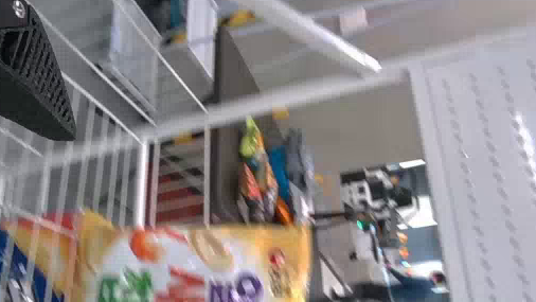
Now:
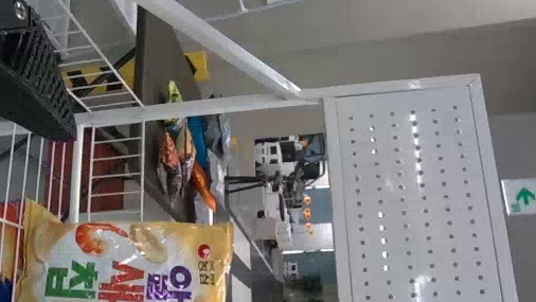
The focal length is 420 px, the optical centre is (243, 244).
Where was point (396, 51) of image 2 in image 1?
hidden
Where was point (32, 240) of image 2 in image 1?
[85, 248]
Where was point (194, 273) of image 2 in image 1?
[265, 283]
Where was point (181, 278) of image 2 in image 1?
[250, 288]
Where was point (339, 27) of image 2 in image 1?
[422, 44]
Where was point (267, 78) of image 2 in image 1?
[338, 52]
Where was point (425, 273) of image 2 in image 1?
out of view
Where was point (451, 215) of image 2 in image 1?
out of view
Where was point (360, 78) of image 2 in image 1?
hidden
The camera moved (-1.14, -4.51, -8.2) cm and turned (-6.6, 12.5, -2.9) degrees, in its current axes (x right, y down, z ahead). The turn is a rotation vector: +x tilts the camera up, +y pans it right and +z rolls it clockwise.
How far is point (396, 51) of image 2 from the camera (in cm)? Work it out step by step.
Match in image 1: hidden, so can't triangulate
Depth ≈ 187.8 cm
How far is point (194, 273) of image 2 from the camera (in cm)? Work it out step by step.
Match in image 1: (265, 283)
Lens distortion: small
With the camera's turn undone = (265, 283) rotated by (6.6, -12.5, 2.9) degrees = (172, 233)
Parallax in y = 233 - 273 = -40 px
Pixels from centre = 233 - 244 = -11 px
Depth = (focal length * move down - pixels from centre * move ahead) / parallax = (420 * (-4.51) - (-11) * (-8.2)) / (-40) = (-1894.2 - 90.2) / (-40) = -1984.4 / (-40) = 49.6 cm
